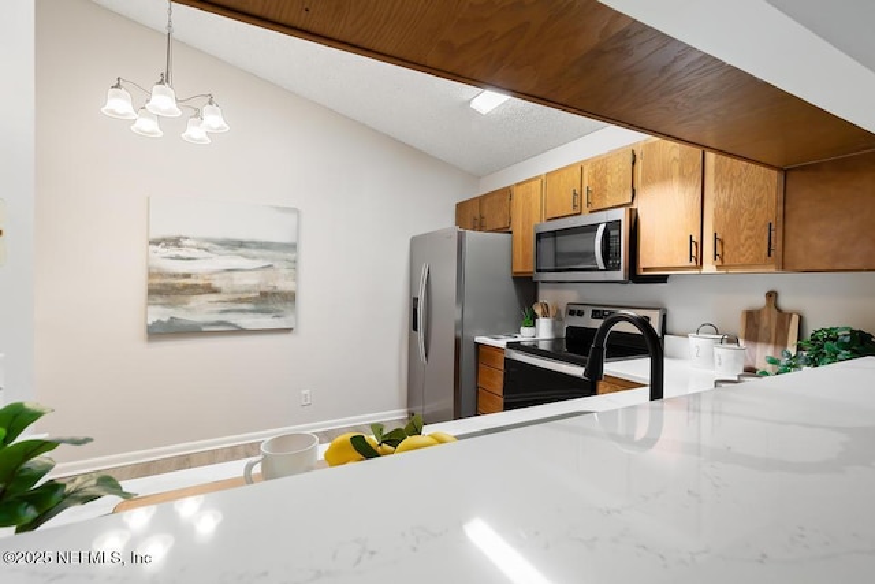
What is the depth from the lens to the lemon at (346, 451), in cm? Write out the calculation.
Edge pixels: (324, 459), (364, 459)
Real size across the view ≈ 7.0 cm
Size in pixels = 364 - 324 = 40 px
Focal length ≈ 400 px
Distance = focal length · real size / size in pixels = 400 · 7.0 / 40 = 70.0 cm
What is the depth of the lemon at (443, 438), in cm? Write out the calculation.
Edge pixels: (426, 434), (456, 441)
Real size across the view ≈ 5.4 cm
Size in pixels = √((456 - 426)² + (441 - 434)²) = 31 px
Distance = focal length · real size / size in pixels = 400 · 5.4 / 31 = 69.7 cm
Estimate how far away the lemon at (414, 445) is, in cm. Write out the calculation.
Edge pixels: (394, 452), (439, 442)
Real size across the view ≈ 7.3 cm
Size in pixels = √((439 - 394)² + (452 - 442)²) = 46 px
Distance = focal length · real size / size in pixels = 400 · 7.3 / 46 = 63.5 cm
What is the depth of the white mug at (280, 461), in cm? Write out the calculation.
Edge pixels: (243, 467), (318, 452)
Real size across the view ≈ 13.4 cm
Size in pixels = √((318 - 243)² + (467 - 452)²) = 76 px
Distance = focal length · real size / size in pixels = 400 · 13.4 / 76 = 70.5 cm
